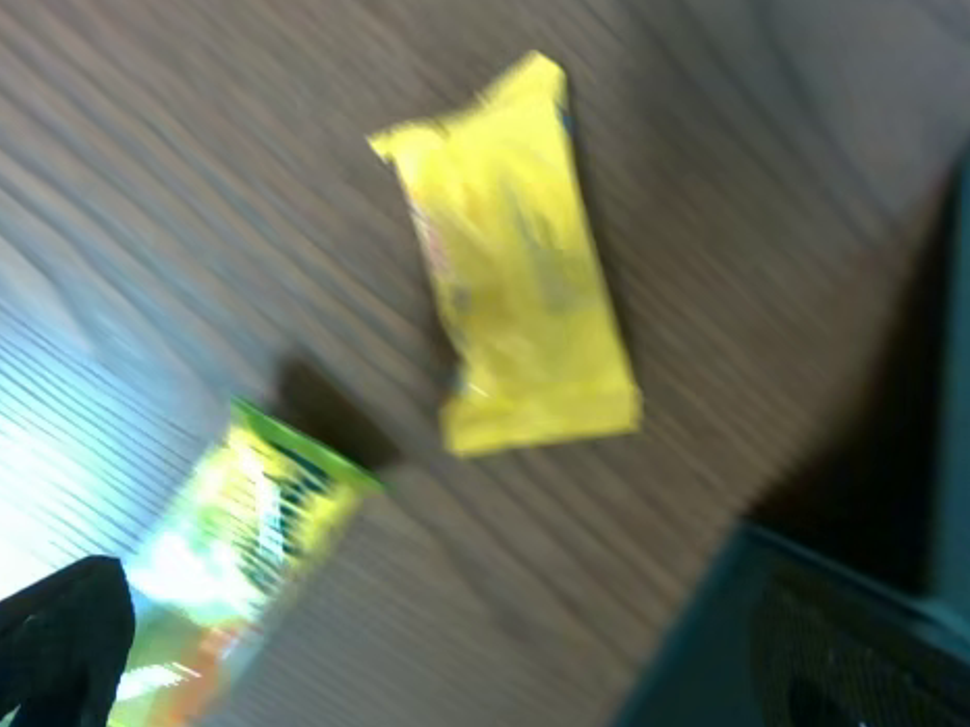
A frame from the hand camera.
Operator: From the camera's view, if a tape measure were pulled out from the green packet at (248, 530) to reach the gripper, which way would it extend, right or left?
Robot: right
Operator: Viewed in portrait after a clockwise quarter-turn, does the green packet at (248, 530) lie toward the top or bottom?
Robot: top
